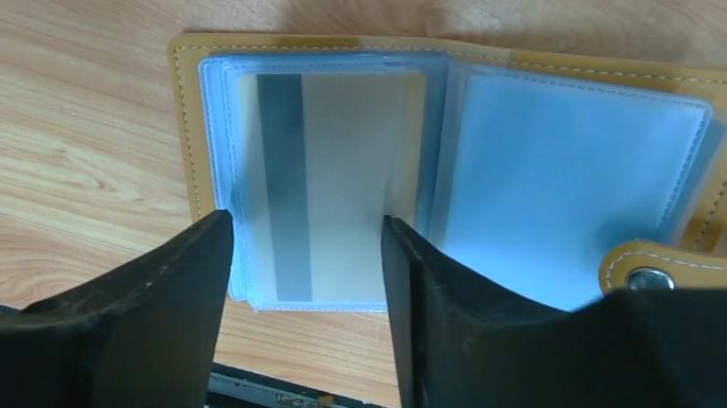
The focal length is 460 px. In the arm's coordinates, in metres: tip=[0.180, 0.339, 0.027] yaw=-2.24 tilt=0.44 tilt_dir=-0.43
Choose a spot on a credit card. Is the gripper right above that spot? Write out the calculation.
Credit card: pixel (327, 182)
Going straight down, the gripper lands at: (305, 220)
Offset right in the image ≈ 0.007 m
Offset up in the image ≈ 0.015 m
Image right, in the arm's axes = (cos(yaw), sin(yaw)) = (cos(-2.24), sin(-2.24)) = (-0.620, -0.784)
Image up, in the arm's axes = (-sin(yaw), cos(yaw)) = (0.784, -0.620)
Move = offset right × image right + offset up × image up = 0.007 × (-0.620, -0.784) + 0.015 × (0.784, -0.620) = (0.007, -0.015) m
Goal = tip + move = (0.180, 0.339) + (0.007, -0.015) = (0.187, 0.324) m
Length of the move = √(0.007² + (-0.015)²) = 0.017 m
Lined up (within 0.02 m)? 0.017 < 0.02, so yes
